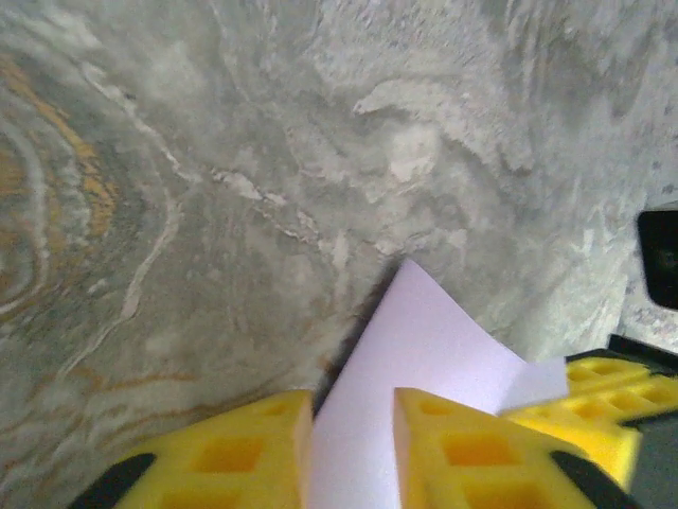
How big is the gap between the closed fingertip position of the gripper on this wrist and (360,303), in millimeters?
29

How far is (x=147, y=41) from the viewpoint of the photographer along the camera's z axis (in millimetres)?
60

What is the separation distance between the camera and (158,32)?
2.41 inches

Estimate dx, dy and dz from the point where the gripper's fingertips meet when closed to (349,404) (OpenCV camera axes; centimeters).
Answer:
(0.0, 0.7, 2.3)

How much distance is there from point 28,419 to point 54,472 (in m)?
0.011

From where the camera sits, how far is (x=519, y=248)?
193mm

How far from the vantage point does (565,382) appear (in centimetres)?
14.8

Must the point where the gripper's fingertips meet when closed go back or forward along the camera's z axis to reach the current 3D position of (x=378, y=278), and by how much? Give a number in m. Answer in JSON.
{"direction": "forward", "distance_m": 0.023}

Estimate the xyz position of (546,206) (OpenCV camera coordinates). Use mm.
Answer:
(102, -25, 209)

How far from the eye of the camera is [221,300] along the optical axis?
0.261ft

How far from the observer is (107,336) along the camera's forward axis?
6.5 cm

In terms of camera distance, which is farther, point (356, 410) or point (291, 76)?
point (356, 410)

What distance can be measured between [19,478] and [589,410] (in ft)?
0.490

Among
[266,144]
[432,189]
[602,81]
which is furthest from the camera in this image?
[602,81]

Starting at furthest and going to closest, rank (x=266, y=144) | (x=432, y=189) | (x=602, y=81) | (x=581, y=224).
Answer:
(x=581, y=224)
(x=602, y=81)
(x=432, y=189)
(x=266, y=144)

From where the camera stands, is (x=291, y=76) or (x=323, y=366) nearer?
(x=291, y=76)

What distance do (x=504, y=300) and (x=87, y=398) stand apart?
0.566 ft

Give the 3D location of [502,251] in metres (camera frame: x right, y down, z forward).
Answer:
(0.068, -0.001, 0.178)

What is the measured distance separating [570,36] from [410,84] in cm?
12.7

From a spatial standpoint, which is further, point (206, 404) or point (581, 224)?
point (581, 224)

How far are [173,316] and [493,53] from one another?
0.127 meters

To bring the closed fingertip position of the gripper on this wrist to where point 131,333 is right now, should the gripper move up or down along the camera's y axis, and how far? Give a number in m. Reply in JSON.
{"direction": "up", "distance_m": 0.022}

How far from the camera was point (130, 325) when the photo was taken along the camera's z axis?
0.068 meters

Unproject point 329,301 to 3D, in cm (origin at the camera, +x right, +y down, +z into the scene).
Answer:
(-0.4, 1.1, 10.3)

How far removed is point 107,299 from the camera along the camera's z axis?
0.210ft

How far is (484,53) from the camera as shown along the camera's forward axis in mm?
132
